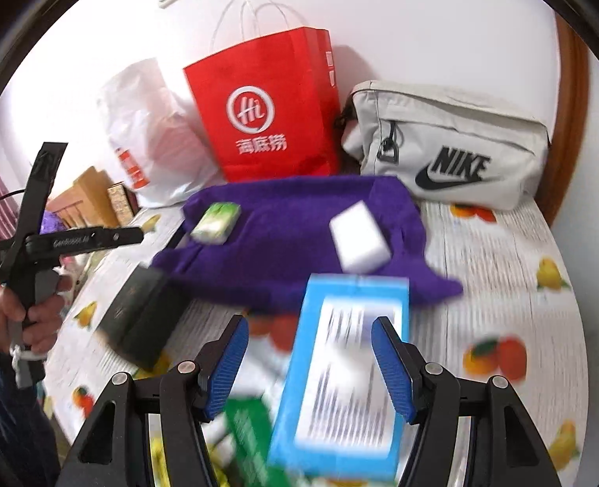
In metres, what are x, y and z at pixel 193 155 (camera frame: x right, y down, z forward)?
(-0.213, -0.179, 0.431)

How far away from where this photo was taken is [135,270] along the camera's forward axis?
0.268m

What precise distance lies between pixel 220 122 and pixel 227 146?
0.051 m

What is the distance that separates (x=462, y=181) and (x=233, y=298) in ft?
1.139

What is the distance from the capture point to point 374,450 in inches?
4.14

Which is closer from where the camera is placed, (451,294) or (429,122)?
(451,294)

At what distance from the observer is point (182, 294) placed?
277 mm

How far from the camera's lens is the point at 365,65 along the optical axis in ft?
1.114

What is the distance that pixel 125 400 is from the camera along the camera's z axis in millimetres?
48

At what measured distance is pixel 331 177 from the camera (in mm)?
366

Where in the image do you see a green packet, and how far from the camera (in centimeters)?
[258,443], 15.2 centimeters

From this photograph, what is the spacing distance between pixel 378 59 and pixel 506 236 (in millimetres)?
364

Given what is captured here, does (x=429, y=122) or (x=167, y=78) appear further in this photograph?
(x=167, y=78)

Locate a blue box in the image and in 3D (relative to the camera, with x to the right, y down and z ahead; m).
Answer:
(345, 376), at (0.031, 0.090, 0.145)

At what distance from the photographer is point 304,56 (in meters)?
0.261

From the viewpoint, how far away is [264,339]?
24.0 cm

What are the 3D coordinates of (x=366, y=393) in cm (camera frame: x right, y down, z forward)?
(4.4, 9.9, 13.4)

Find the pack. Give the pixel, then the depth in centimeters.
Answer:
(216,221), 35.4 centimeters

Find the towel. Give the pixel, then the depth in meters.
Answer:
(290,242), 0.326 meters

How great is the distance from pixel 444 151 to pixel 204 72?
0.392 metres

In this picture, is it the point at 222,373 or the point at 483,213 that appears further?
the point at 483,213

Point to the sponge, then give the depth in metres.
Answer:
(358, 236), 0.256 metres
